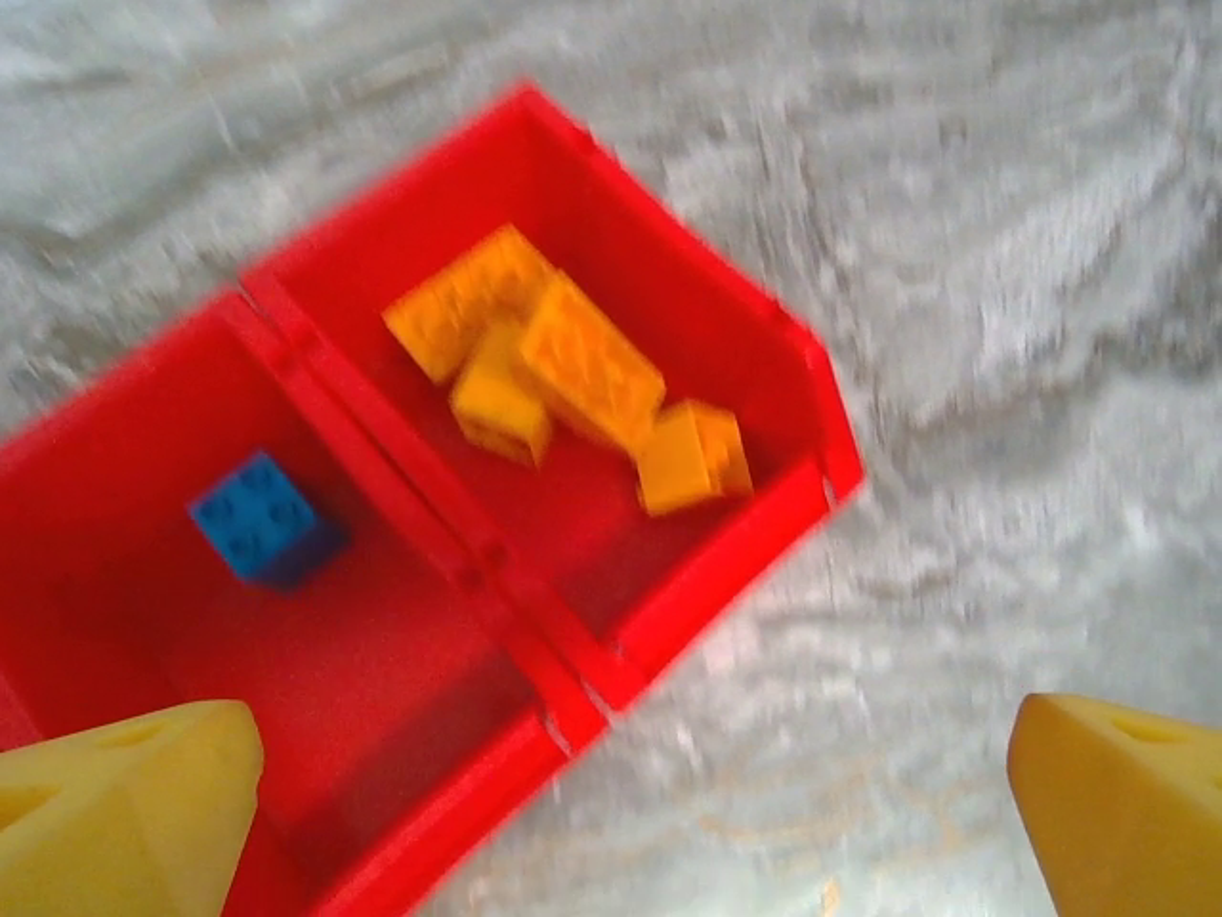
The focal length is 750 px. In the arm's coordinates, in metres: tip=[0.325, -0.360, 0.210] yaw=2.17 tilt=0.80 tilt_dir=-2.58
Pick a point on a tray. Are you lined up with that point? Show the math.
Tray: at (711, 608)
Spot straight below the gripper: (611, 739)
Gap right in the picture ≈ 0.032 m
Gap up in the picture ≈ 0.040 m
Picture right, in the arm's axes = (cos(yaw), sin(yaw)) = (cos(2.17), sin(2.17)) = (-0.564, 0.826)
Picture up, in the arm's axes = (-sin(yaw), cos(yaw)) = (-0.826, -0.564)
Move = gap right × picture right + gap up × picture up = 0.032 × (-0.564, 0.826) + 0.040 × (-0.826, -0.564) = (-0.051, 0.004) m
Goal = tip + move = (0.325, -0.360) + (-0.051, 0.004) = (0.274, -0.356) m
Length of the move = √((-0.051)² + 0.004²) = 0.051 m
Lined up (within 0.02 m)? 0.051 ≥ 0.02, so no
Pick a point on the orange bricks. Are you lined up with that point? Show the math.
Orange bricks: at (554, 373)
Spot straight below the gripper: (611, 739)
Gap right in the picture ≈ -0.020 m
Gap up in the picture ≈ 0.114 m
Picture right, in the arm's axes = (cos(yaw), sin(yaw)) = (cos(2.17), sin(2.17)) = (-0.564, 0.826)
Picture up, in the arm's axes = (-sin(yaw), cos(yaw)) = (-0.826, -0.564)
Move = gap right × picture right + gap up × picture up = -0.020 × (-0.564, 0.826) + 0.114 × (-0.826, -0.564) = (-0.083, -0.081) m
Goal = tip + move = (0.325, -0.360) + (-0.083, -0.081) = (0.242, -0.441) m
Length of the move = √((-0.083)² + (-0.081)²) = 0.116 m
Lined up (within 0.02 m)? 0.116 ≥ 0.02, so no
